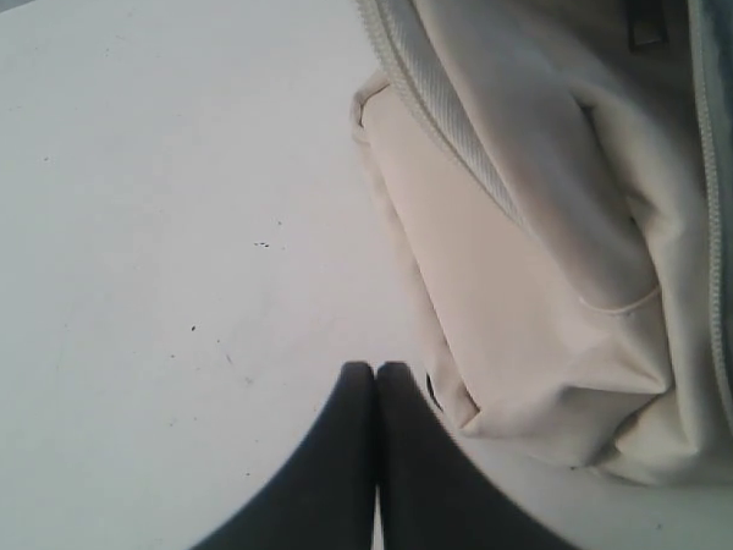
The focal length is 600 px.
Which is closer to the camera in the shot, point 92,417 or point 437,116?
point 437,116

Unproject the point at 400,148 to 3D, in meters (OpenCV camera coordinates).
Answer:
(0.019, -0.070, 0.331)

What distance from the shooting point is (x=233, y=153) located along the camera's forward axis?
1.241ft

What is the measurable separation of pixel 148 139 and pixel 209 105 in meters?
0.048

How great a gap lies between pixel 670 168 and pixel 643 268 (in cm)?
2.5

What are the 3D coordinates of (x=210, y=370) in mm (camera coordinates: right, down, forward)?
(-71, 43, 277)

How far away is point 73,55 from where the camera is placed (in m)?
0.528

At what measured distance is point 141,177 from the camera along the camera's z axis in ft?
1.264

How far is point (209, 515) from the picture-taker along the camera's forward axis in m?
0.236

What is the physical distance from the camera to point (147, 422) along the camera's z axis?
0.881ft

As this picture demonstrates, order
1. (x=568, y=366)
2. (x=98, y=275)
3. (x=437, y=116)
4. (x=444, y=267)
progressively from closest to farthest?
(x=437, y=116) → (x=568, y=366) → (x=444, y=267) → (x=98, y=275)

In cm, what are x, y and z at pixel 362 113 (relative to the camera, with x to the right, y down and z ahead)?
(-0.3, -9.8, 35.9)

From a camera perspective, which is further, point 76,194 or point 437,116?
point 76,194

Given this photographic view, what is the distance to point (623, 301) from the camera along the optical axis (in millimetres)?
150

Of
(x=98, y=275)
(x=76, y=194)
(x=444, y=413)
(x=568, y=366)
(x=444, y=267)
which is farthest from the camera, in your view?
(x=76, y=194)

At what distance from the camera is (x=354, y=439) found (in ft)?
0.289

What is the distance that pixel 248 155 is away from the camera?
37.3 cm

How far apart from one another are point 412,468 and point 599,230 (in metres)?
0.089

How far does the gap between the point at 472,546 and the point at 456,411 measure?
0.569ft

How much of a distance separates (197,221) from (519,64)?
24.3 cm

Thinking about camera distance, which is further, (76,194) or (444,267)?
(76,194)

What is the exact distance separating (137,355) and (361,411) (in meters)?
0.227

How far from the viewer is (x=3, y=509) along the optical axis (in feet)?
0.854
